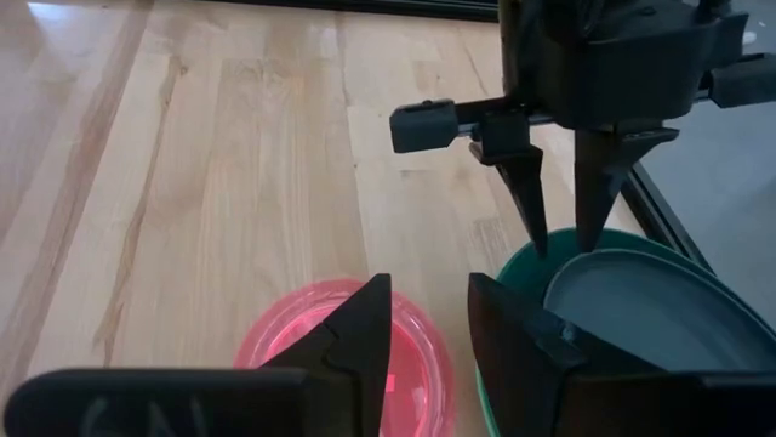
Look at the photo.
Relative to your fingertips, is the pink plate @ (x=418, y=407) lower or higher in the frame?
lower
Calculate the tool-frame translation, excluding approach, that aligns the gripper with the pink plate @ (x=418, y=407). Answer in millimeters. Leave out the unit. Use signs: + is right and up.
[9, -163]
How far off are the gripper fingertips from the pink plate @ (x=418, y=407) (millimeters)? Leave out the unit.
200
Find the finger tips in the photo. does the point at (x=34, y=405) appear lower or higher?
lower
